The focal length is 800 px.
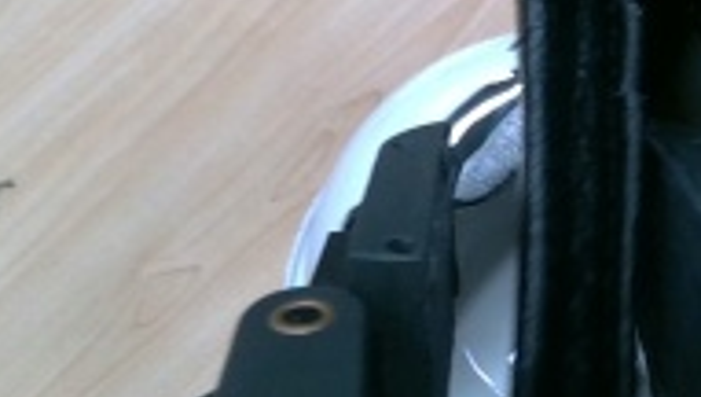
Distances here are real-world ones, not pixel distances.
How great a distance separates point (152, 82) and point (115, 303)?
9.4cm

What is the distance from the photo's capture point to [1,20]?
38.1 centimetres

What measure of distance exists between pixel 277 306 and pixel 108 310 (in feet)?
0.855

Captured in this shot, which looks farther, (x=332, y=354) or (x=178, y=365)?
(x=178, y=365)

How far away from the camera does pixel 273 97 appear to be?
1.104 ft

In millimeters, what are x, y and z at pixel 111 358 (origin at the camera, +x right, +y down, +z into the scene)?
(-86, 58, 314)

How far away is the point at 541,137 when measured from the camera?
8.8 centimetres

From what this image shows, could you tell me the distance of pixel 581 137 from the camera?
89 mm

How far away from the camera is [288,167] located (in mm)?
324

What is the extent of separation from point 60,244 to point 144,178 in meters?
0.041

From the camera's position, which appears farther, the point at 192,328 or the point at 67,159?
the point at 67,159

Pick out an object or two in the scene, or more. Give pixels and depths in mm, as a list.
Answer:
- black wallet (607,71): 85 mm

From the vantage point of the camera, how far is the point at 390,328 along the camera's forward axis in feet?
0.260

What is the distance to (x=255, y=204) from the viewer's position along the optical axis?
322mm

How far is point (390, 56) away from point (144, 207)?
0.116 meters

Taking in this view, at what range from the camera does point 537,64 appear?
0.089 meters

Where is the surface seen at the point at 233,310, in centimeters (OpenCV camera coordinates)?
(-4.2, 4.1, 31.0)

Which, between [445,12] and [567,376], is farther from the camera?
[445,12]
